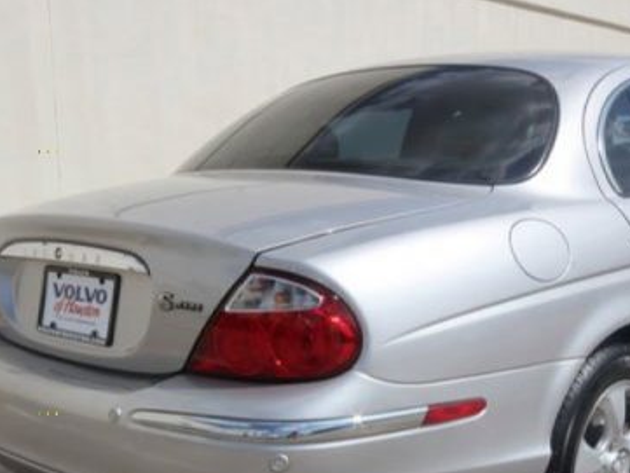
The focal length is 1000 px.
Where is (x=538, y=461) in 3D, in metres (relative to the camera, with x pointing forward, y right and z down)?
(2.48, 0.57, 0.57)

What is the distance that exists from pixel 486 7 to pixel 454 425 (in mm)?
10770

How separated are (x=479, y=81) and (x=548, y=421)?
121 centimetres

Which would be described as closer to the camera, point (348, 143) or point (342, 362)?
point (342, 362)

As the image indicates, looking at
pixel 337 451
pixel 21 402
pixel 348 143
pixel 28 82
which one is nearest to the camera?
pixel 337 451

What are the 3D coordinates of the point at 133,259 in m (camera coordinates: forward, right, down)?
(2.45, -0.44, 0.06)

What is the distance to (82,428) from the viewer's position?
2.41 meters

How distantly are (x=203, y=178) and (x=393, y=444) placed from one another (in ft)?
4.12

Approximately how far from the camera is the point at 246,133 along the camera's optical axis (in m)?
3.62

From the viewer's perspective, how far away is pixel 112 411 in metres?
2.34

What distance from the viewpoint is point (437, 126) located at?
3.08 metres

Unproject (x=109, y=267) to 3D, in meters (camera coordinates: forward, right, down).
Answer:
(2.51, -0.51, 0.08)

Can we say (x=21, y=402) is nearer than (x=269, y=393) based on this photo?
No

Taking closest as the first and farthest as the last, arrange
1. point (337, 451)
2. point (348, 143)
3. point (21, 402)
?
point (337, 451) < point (21, 402) < point (348, 143)

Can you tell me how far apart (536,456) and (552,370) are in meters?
0.22

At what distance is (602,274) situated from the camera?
2726mm

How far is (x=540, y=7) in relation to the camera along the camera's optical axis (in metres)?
13.4

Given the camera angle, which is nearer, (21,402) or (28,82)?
(21,402)

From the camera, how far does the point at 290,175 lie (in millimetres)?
3065

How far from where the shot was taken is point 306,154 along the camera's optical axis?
10.5ft

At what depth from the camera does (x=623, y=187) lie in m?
3.01

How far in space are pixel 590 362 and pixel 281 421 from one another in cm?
97

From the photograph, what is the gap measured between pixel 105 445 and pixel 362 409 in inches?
25.0
